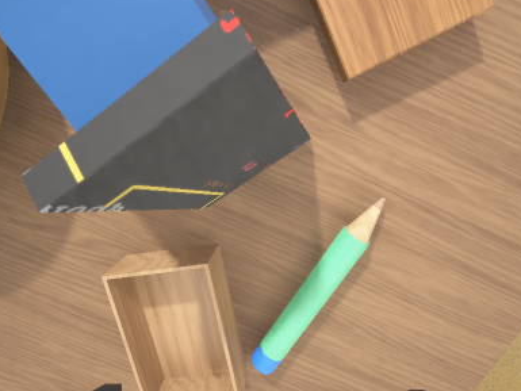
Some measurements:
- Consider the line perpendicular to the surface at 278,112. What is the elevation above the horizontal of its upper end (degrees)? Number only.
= 19
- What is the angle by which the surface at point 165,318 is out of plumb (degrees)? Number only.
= 90
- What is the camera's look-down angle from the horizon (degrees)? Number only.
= 75
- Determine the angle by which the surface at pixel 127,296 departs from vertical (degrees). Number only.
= 0
